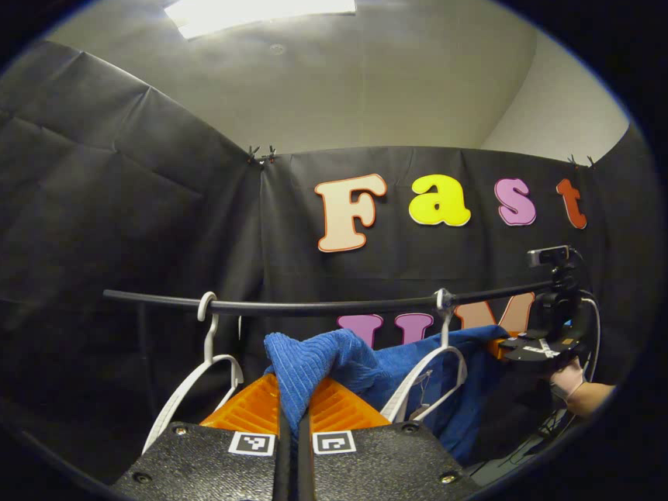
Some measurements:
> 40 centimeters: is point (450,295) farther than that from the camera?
No
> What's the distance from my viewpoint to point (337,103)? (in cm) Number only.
166
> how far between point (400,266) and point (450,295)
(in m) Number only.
0.46
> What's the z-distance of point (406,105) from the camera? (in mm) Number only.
1628
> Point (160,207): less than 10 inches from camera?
No
